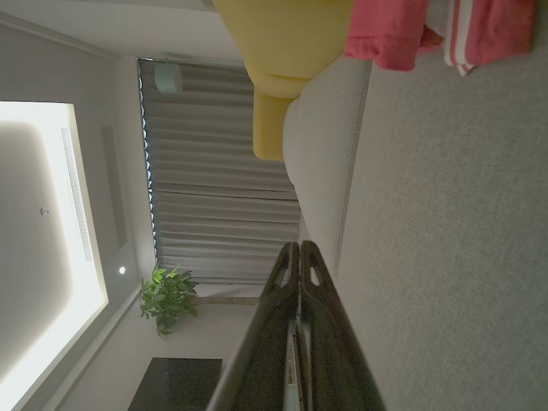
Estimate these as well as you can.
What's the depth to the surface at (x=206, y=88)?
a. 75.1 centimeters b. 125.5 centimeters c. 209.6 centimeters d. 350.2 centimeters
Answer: d
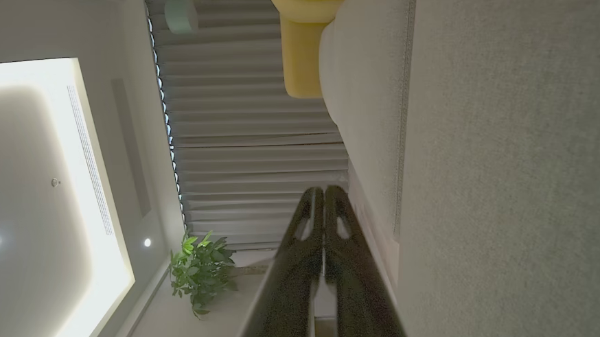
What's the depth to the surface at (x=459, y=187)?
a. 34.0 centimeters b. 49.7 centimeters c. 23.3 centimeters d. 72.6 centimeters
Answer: c
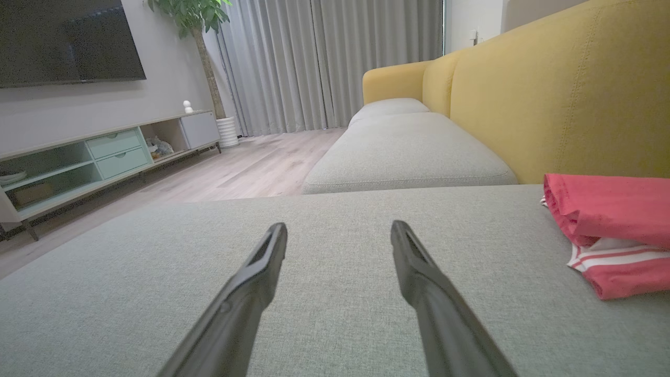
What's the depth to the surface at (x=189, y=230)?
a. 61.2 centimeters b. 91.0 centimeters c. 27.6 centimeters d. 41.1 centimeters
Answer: d
